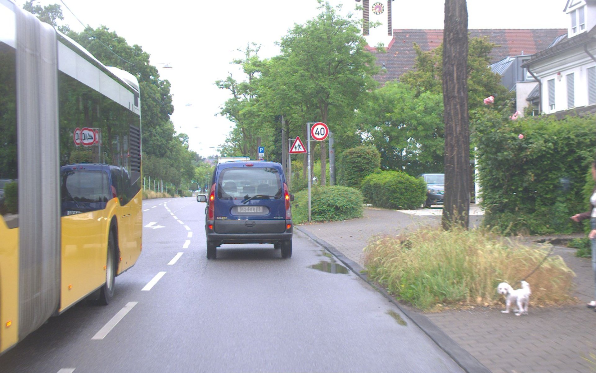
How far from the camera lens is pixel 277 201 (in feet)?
62.2

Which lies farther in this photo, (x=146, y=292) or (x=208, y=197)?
(x=208, y=197)

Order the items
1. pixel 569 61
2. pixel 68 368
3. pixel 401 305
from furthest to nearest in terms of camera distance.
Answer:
pixel 569 61
pixel 401 305
pixel 68 368

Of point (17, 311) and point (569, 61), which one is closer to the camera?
point (17, 311)

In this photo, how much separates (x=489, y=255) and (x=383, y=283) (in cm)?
299

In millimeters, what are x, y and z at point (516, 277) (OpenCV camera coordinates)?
(2407, 1025, 11625)

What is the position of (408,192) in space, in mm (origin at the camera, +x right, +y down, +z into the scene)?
(4321, 377, 40689)

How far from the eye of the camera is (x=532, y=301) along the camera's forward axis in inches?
421

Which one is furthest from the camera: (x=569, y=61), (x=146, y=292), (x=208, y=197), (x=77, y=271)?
(x=569, y=61)

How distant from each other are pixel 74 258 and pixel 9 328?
2326 millimetres

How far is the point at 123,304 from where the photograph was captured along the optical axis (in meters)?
12.8

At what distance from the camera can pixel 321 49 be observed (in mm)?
36499

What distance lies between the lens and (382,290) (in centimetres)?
1414

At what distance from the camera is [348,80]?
3563cm

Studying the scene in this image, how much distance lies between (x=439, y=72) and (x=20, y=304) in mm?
53453

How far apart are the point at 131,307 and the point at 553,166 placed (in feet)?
48.2

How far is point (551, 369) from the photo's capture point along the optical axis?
809cm

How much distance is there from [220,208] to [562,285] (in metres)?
8.59

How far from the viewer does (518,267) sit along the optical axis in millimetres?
11764

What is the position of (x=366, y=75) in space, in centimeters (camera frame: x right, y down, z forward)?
(240, -362, 3639)

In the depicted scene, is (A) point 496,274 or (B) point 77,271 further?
(A) point 496,274

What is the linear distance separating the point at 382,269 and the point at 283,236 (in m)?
4.03

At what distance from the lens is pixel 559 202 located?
976 inches
